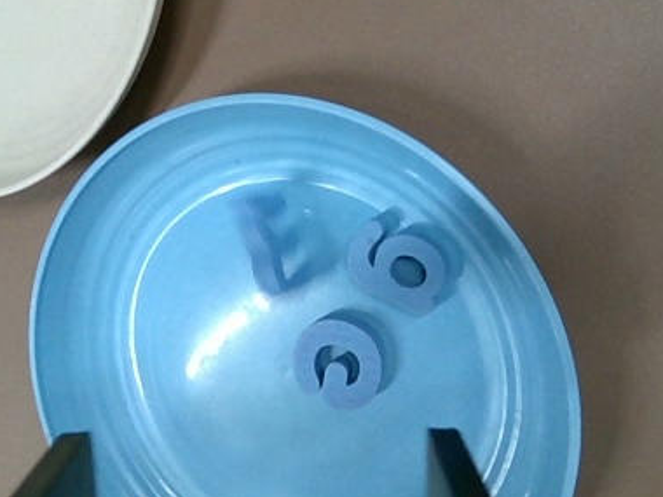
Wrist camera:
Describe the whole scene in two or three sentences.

A large blue plate sits on a brown surface, with three bluish-purple pieces shaped like letters or numbers on or above it, one of them blurred. Part of a pale, off-white plate shows in the top left corner. Two dark gripper fingers reach in from the bottom edge.

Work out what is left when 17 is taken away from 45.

Taking 17 away from 45 leaves 28.

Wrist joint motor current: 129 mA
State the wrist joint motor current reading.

129 mA

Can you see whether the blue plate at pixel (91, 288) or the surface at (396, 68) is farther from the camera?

As for the blue plate at pixel (91, 288) and the surface at (396, 68), the farther away is the blue plate at pixel (91, 288).

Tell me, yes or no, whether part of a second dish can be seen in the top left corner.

Yes, part of another dish is visible in the top left corner.

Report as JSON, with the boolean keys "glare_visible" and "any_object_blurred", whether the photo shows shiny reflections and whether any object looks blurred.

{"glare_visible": true, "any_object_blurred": true}

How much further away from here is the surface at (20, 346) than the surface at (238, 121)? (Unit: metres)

The depth offset of the surface at (20, 346) relative to the surface at (238, 121) is 0.077m.

